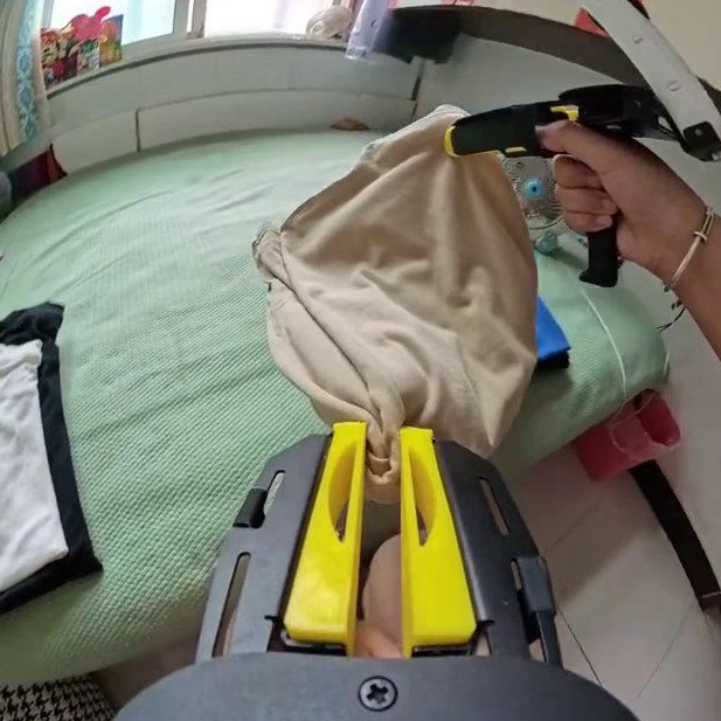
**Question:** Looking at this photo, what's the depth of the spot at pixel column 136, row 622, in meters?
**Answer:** 0.266

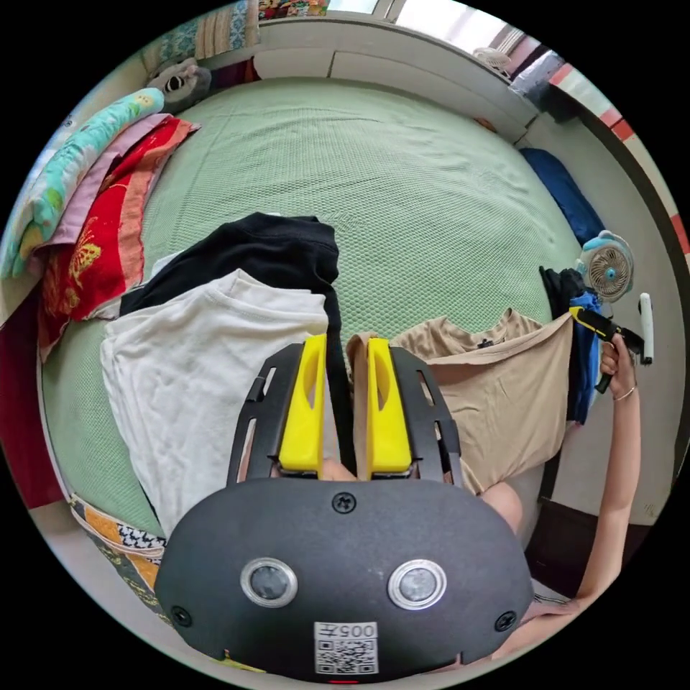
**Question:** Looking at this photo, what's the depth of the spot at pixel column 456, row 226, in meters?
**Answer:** 0.364

